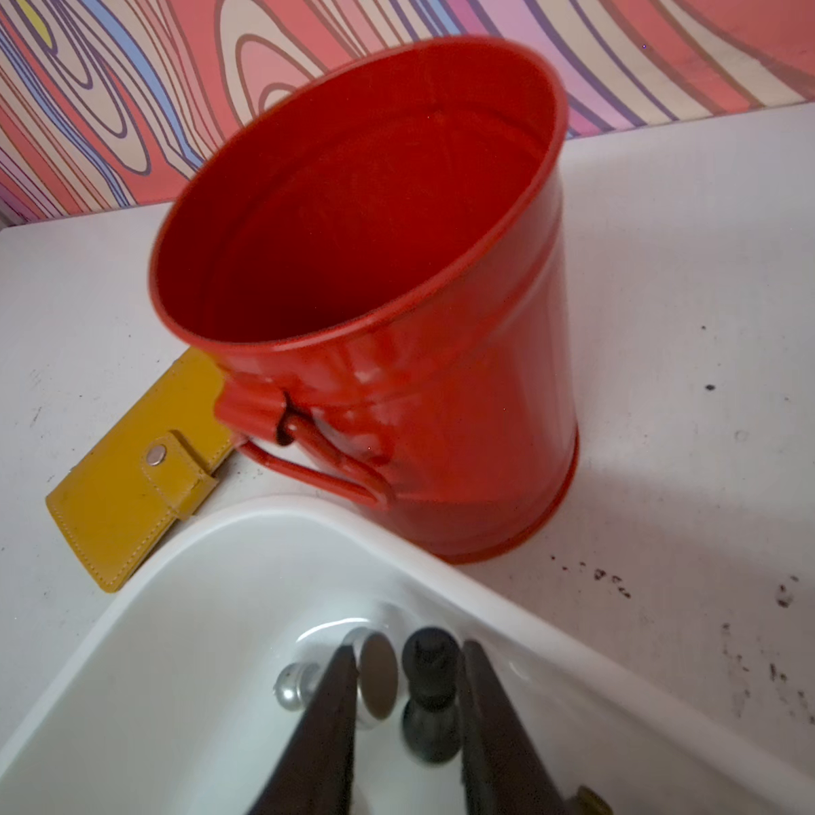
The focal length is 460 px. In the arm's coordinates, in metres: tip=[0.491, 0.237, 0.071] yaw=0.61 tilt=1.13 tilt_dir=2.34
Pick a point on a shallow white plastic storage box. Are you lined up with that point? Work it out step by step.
Shallow white plastic storage box: pixel (274, 514)
Going straight down, the gripper lands at: (413, 666)
Error right in the image ≈ -0.039 m
Error up in the image ≈ 0.036 m
Image right, in the arm's axes = (cos(yaw), sin(yaw)) = (cos(0.61), sin(0.61)) = (0.820, 0.573)
Image up, in the arm's axes = (-sin(yaw), cos(yaw)) = (-0.573, 0.820)
Move = error right × image right + error up × image up = -0.039 × (0.820, 0.573) + 0.036 × (-0.573, 0.820) = (-0.053, 0.007) m
Target = tip + move = (0.491, 0.237) + (-0.053, 0.007) = (0.438, 0.244) m
Distance to move = √((-0.053)² + 0.007²) = 0.053 m
Lined up (within 0.02 m)? 0.053 ≥ 0.02, so no
